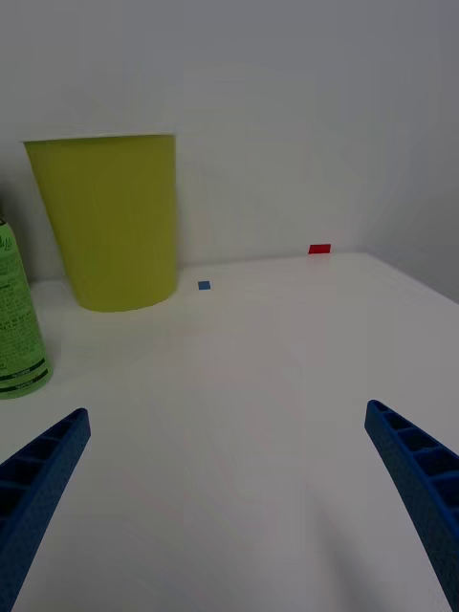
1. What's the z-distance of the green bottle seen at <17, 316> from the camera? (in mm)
336
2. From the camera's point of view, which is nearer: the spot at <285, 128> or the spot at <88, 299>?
spot at <88, 299>
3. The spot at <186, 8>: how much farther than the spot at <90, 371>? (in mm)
123
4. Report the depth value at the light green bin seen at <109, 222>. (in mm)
471
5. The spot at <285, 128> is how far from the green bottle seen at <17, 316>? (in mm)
498
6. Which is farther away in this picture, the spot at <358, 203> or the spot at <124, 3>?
spot at <358, 203>
